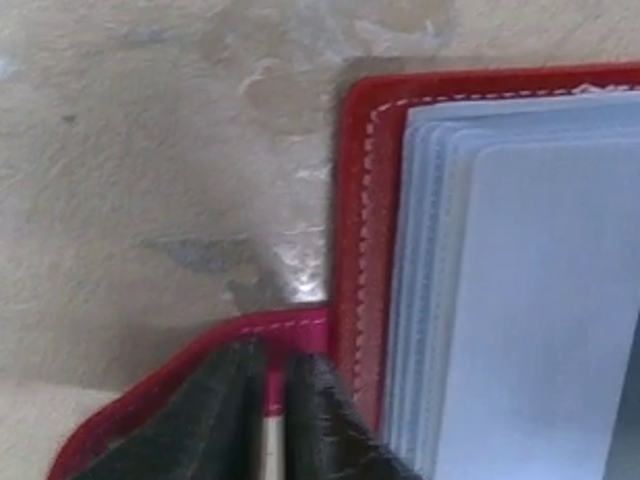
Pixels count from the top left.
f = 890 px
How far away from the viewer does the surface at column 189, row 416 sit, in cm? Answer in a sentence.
Seen from the camera, the surface at column 189, row 416 lies at a depth of 11 centimeters.
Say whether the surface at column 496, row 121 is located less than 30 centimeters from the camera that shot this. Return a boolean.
True
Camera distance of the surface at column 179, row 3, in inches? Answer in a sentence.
The camera is separated from the surface at column 179, row 3 by 5 inches.
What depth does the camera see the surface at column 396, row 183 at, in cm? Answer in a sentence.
The range from the camera to the surface at column 396, row 183 is 14 centimeters.
